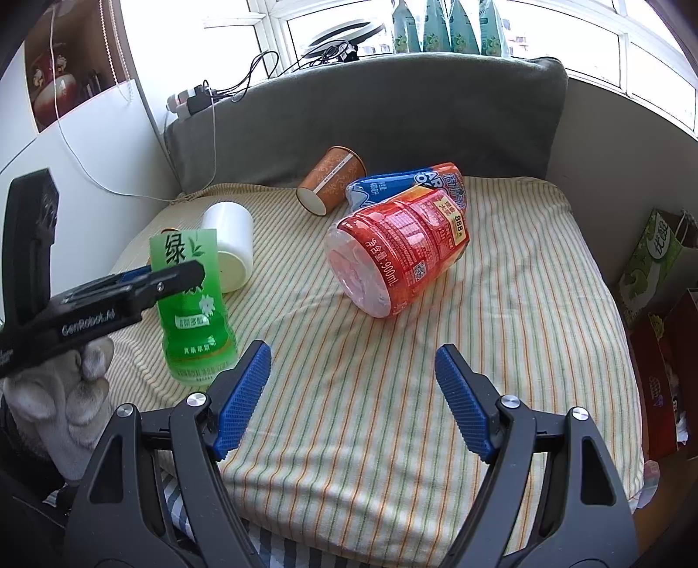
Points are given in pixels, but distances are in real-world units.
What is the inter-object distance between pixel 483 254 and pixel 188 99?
640 mm

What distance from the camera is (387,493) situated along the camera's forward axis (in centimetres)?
12.3

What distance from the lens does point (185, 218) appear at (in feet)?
1.52

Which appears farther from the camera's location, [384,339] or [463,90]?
[463,90]

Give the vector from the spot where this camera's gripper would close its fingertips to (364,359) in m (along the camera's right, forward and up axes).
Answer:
(0.009, 0.066, -0.025)

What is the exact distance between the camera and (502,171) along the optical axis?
1.181 ft

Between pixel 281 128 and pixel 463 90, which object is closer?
pixel 463 90

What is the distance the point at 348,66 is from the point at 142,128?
556 mm

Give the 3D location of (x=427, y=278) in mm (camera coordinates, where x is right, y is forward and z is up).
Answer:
(55, 188, -2)

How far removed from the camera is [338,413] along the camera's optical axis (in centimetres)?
16.8

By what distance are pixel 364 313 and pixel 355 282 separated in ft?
0.12

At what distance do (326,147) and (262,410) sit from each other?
1.339ft

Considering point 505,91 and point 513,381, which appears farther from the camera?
point 505,91

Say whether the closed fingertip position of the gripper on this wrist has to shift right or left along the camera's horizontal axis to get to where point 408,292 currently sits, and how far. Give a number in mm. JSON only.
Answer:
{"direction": "right", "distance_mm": 38}

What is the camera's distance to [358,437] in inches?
6.05

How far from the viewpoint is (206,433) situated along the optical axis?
0.199ft

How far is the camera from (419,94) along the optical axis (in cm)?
32.0

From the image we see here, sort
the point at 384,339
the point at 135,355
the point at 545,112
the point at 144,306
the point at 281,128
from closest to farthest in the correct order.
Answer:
1. the point at 144,306
2. the point at 384,339
3. the point at 135,355
4. the point at 545,112
5. the point at 281,128

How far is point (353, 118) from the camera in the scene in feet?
1.24

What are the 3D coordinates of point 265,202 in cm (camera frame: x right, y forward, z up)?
(-14.2, 42.0, 12.2)

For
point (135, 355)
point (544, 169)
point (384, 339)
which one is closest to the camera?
point (384, 339)

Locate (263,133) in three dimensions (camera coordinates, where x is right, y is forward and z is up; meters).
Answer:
(-0.162, 0.430, 0.264)

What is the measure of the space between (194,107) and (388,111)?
0.43 metres

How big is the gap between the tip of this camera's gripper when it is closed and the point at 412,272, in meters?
0.07

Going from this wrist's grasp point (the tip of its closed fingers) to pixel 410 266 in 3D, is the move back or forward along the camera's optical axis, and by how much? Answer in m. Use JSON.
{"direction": "forward", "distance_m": 0.045}

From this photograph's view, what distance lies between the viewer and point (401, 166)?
414 mm

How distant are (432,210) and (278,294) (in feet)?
0.55
